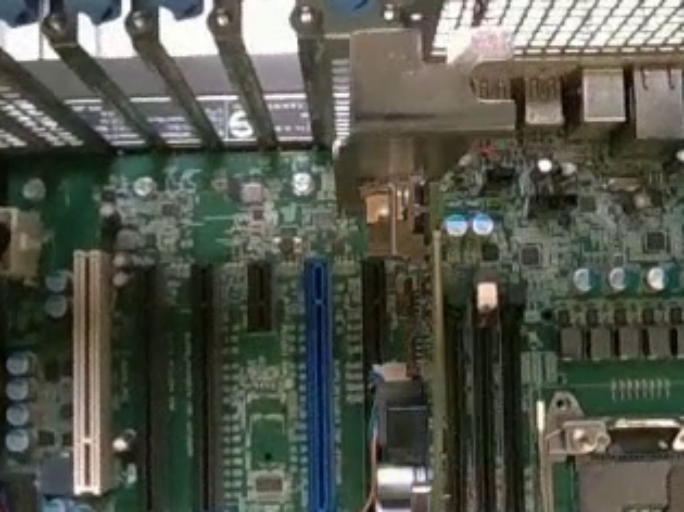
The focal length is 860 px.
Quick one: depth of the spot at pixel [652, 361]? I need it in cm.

I'd say 30.9 cm.

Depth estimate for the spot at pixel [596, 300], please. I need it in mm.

Depth: 312 mm.

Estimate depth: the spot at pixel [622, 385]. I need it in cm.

The camera is 30.8 cm from the spot at pixel [622, 385].

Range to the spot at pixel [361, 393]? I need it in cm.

30.8 cm, roughly.

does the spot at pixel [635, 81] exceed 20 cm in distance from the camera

yes

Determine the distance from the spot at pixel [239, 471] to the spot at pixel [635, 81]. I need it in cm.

They're about 19.3 cm apart.

